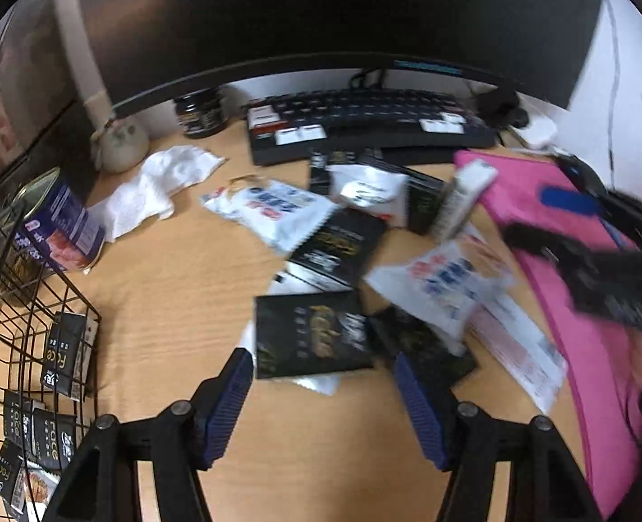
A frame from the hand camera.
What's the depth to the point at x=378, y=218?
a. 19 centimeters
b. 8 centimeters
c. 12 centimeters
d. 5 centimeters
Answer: a.
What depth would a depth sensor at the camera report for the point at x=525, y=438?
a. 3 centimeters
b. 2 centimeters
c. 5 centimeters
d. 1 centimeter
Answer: c.
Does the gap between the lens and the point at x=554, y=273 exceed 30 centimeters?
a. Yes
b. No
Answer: b.
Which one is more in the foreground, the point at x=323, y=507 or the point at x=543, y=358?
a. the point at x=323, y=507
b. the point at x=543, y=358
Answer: a.
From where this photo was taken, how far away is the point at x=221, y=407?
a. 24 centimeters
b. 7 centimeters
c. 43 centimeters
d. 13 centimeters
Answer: b.
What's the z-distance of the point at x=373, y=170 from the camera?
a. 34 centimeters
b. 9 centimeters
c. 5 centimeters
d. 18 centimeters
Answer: d.
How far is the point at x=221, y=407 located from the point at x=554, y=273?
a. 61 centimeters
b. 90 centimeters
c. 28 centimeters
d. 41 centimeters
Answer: c.
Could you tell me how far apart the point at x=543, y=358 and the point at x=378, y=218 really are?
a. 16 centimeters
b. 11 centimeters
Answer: a.
